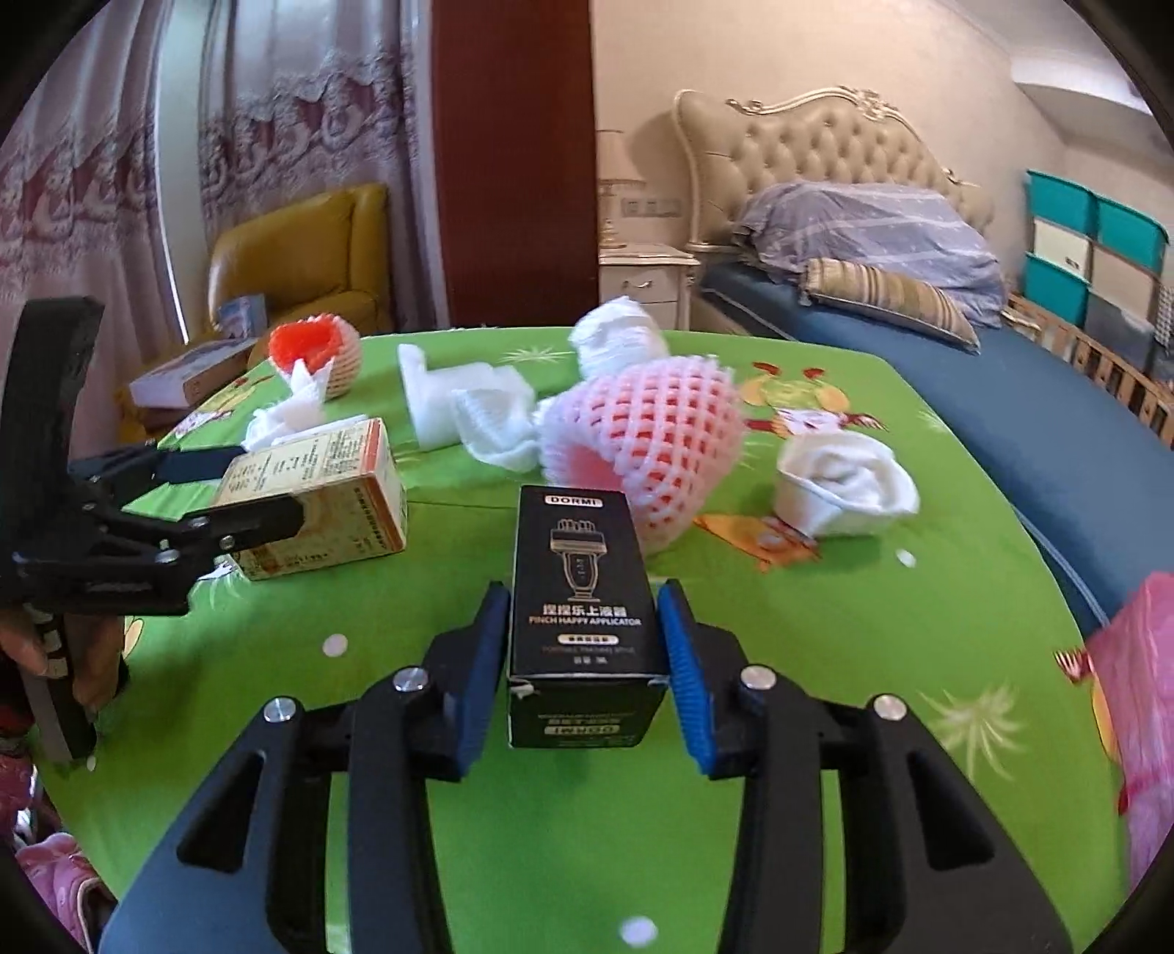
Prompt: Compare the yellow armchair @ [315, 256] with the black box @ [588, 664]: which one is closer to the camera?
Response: black box

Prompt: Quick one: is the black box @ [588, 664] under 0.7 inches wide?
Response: no

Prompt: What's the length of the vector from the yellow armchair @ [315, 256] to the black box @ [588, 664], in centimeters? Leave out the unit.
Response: 172.9

